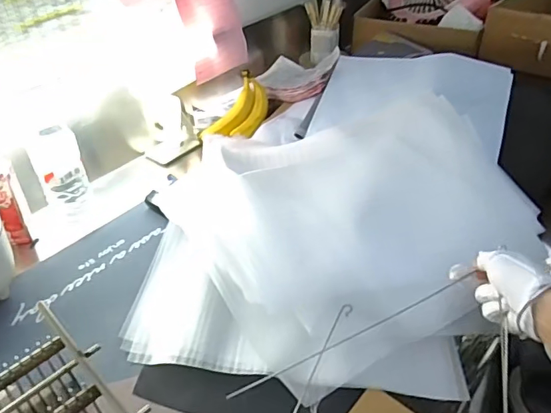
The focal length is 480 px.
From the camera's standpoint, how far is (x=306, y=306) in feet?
1.935

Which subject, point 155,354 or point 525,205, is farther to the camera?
point 525,205

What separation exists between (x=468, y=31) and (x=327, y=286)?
0.755 m

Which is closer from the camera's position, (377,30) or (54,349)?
(54,349)

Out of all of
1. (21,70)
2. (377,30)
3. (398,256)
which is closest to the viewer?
(398,256)

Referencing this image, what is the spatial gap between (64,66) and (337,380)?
0.633m

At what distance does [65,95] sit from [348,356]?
0.605 metres

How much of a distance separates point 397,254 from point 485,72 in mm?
439

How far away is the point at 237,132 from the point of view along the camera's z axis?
94.7 centimetres

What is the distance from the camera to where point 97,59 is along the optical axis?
0.803 metres

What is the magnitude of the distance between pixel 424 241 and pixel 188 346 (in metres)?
0.330

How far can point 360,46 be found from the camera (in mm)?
1127

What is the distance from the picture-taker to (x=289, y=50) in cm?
120.0

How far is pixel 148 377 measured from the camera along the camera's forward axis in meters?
0.555

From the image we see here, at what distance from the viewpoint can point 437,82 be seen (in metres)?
0.857

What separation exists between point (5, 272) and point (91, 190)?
10.27 inches

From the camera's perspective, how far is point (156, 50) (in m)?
0.867

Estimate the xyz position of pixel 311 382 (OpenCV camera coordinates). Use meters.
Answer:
(0.039, 0.197, 0.549)

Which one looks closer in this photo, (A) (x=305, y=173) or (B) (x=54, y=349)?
(B) (x=54, y=349)

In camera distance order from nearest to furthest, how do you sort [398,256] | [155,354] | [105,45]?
1. [155,354]
2. [398,256]
3. [105,45]

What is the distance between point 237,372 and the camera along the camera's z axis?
55.7 cm

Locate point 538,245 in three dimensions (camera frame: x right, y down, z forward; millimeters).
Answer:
(338, 50, 653)

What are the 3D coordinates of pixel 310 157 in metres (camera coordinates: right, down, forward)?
(0.054, -0.079, 0.778)
